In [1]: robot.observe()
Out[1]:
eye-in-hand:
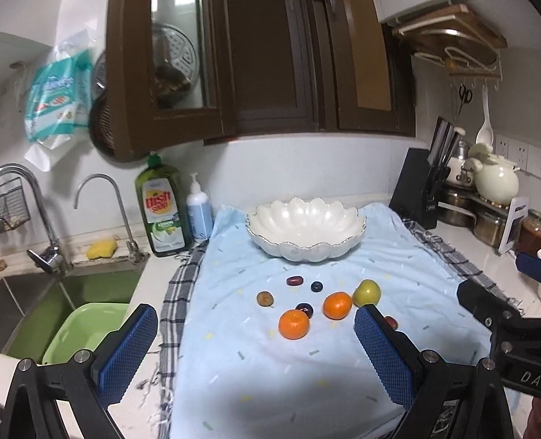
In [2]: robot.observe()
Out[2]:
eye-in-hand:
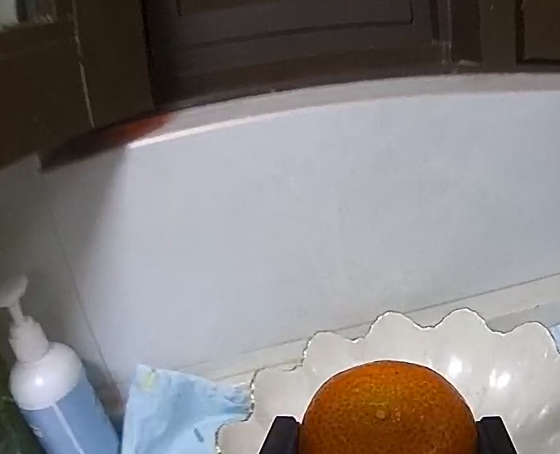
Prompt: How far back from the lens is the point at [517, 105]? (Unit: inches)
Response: Looks like 14.3 inches.

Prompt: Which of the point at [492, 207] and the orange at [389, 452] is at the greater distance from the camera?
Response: The more distant is the point at [492, 207].

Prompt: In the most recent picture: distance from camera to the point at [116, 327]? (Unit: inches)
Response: 14.8 inches or so.

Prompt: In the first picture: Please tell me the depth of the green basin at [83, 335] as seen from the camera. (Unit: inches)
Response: I'd say 19.5 inches.

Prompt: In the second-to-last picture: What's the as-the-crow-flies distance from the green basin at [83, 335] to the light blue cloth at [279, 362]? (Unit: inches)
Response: Roughly 25.0 inches.

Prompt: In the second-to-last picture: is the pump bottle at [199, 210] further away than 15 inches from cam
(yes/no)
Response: yes

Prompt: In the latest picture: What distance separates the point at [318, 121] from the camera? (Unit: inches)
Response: Around 13.7 inches.

